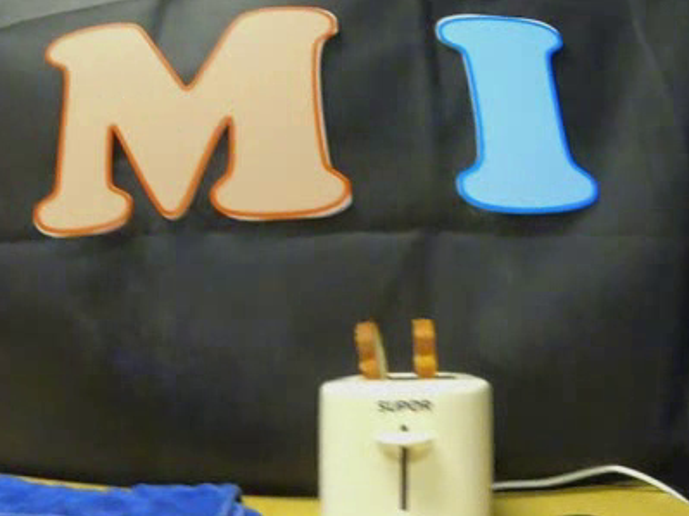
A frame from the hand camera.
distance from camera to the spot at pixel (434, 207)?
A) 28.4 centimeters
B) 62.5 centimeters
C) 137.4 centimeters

B

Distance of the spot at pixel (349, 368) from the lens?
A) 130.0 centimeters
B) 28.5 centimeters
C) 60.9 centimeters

C

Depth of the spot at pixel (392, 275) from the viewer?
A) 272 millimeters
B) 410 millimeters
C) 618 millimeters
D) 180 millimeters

C

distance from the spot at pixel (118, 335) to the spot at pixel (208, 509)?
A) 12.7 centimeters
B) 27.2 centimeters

B

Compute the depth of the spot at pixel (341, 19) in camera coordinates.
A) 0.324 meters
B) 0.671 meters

B

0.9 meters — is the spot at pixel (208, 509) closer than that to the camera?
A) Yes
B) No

A

